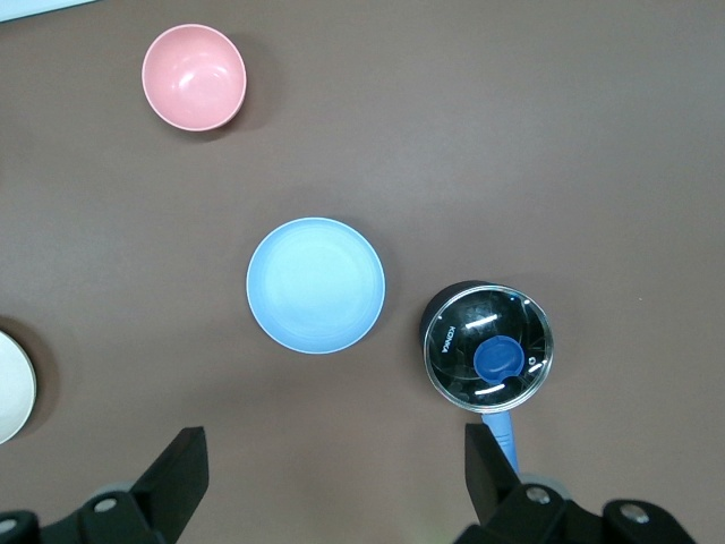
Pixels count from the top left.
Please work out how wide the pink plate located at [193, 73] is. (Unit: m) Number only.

0.137

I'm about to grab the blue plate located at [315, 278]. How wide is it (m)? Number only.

0.197

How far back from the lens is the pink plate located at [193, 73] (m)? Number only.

0.611

